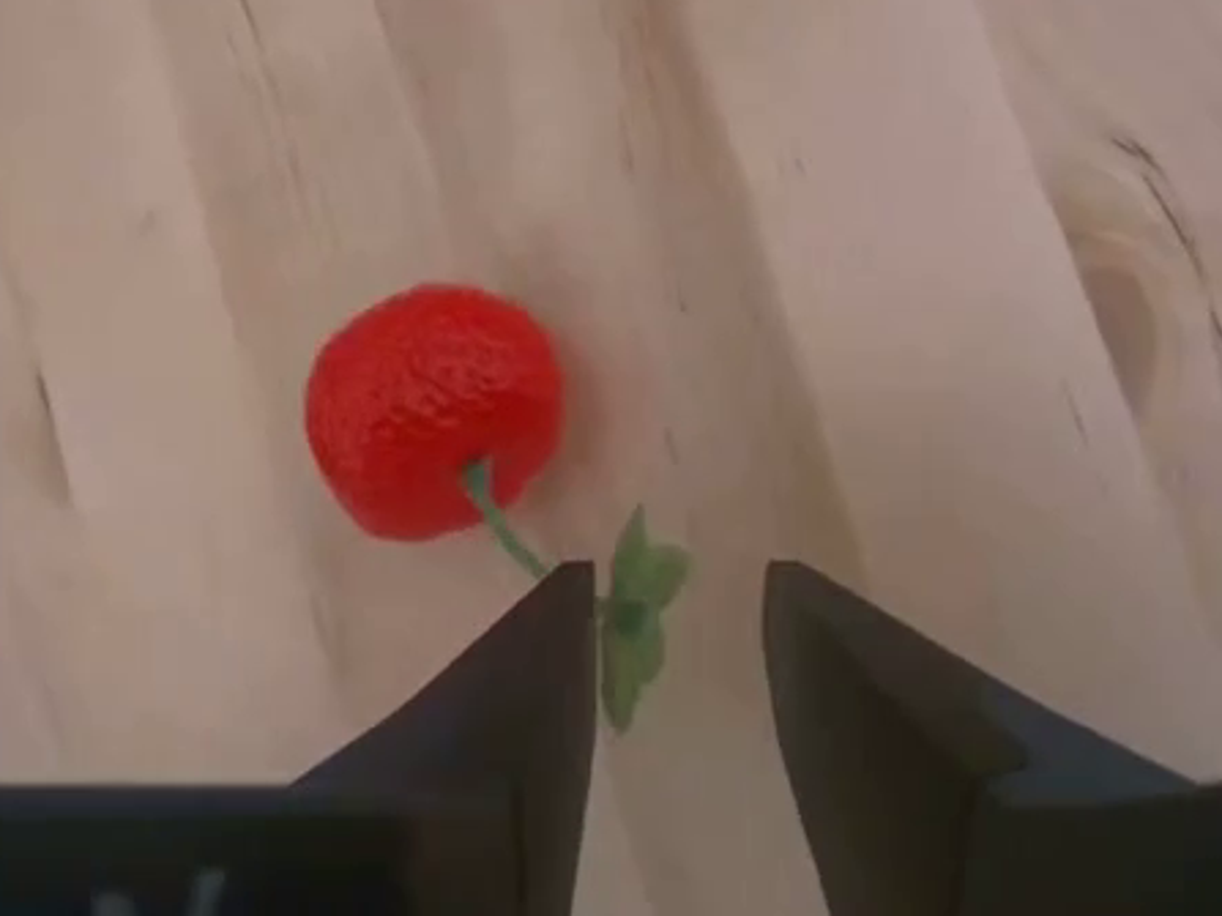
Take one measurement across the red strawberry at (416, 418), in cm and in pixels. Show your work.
True size ~ 3.9 cm
Edges: (320, 467), (552, 351)
Apparent size = sqrt((552 - 320)**2 + (467 - 351)**2) = 259 px
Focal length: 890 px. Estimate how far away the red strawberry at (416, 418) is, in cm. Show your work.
Depth = focal length * true size / apparent size = 890 * 3.9 / 259 = 13.4 cm
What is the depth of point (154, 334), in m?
0.174
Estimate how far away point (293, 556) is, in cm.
16.4
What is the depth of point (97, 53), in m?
0.180
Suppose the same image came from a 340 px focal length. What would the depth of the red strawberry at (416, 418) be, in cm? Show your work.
Depth = focal length * true size / apparent size = 340 * 3.9 / 259 = 5.1 cm
